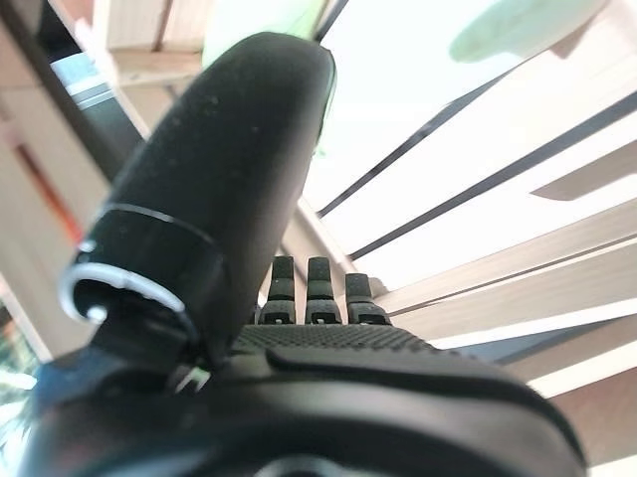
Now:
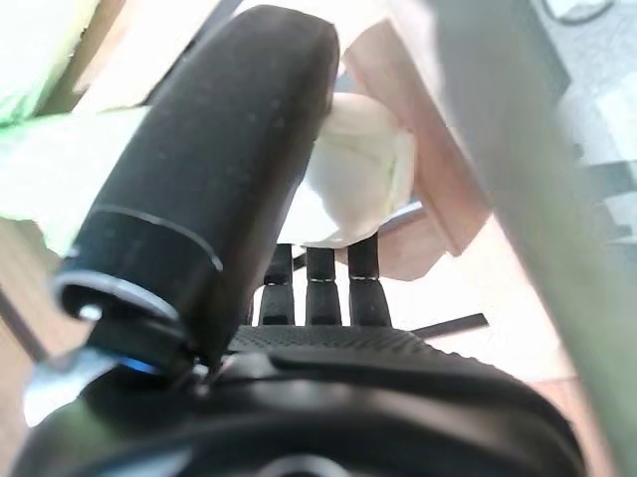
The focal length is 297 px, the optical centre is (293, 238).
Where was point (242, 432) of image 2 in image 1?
on the gripper
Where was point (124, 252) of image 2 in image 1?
on the gripper
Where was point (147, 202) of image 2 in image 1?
moved
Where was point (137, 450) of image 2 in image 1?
on the gripper
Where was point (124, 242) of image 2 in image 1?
on the gripper
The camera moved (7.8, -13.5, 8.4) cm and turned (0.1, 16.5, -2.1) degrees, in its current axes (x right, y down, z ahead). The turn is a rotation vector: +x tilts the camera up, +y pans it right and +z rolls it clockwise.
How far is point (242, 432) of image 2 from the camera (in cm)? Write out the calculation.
In image 1: it moves with the camera, so can't triangulate
Estimated depth ≈ 4.5 cm
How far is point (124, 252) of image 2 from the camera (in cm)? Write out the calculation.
In image 1: it moves with the camera, so can't triangulate
Estimated depth ≈ 4.8 cm
